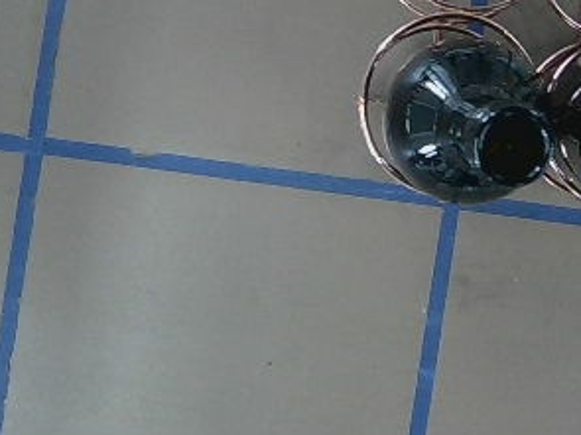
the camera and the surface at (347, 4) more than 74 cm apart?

No.

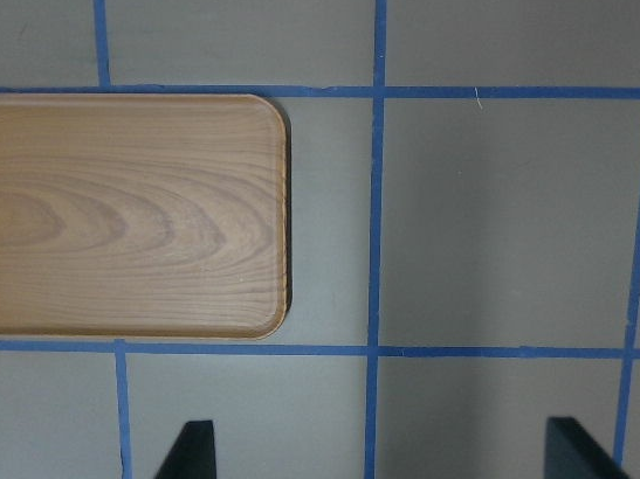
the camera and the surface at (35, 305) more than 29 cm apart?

Yes.

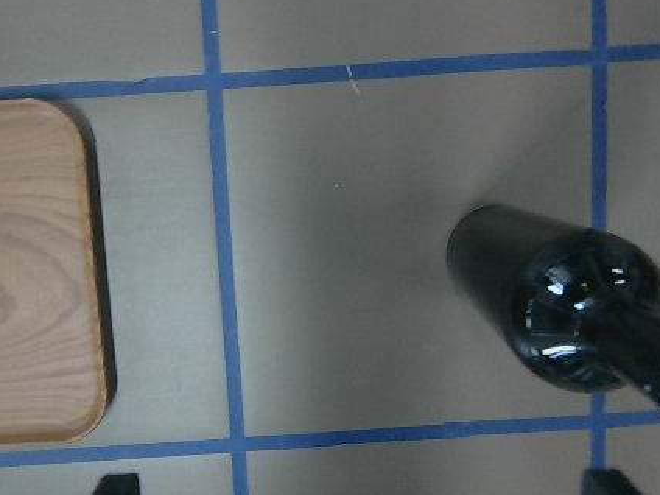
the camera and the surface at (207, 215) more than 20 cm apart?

Yes.

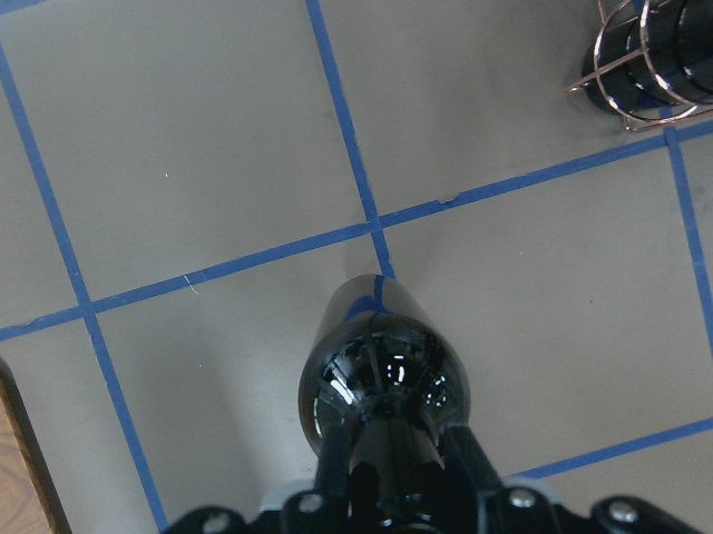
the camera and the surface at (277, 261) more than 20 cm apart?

Yes.

